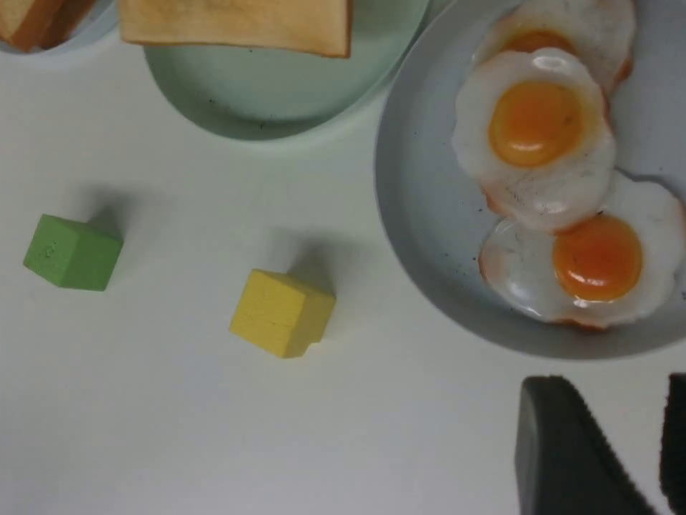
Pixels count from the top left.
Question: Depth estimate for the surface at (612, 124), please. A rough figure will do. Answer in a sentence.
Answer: From where the picture was taken, the surface at (612, 124) is about 29 cm away.

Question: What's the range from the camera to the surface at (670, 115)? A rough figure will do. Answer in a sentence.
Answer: In this image, the depth of the surface at (670, 115) is roughly 28 cm.

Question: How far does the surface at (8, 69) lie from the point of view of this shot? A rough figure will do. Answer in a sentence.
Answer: The distance from the camera to the surface at (8, 69) is 46 cm.

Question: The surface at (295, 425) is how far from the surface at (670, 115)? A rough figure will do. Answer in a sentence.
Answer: A string stretched from the surface at (670, 115) to the surface at (295, 425) would measure 23 cm.

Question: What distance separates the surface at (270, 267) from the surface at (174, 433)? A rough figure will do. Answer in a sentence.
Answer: The 3D distance between the surface at (270, 267) and the surface at (174, 433) comes to 11 cm.

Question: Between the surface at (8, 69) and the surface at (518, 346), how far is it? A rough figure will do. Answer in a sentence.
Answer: distance from the surface at (518, 346) to the surface at (8, 69) is roughly 40 cm

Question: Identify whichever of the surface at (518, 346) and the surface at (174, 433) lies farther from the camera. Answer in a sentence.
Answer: Between the surface at (518, 346) and the surface at (174, 433), the one lying at greater depth is the surface at (174, 433).

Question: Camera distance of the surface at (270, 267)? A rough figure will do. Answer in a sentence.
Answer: The camera sees the surface at (270, 267) at a depth of 36 cm.

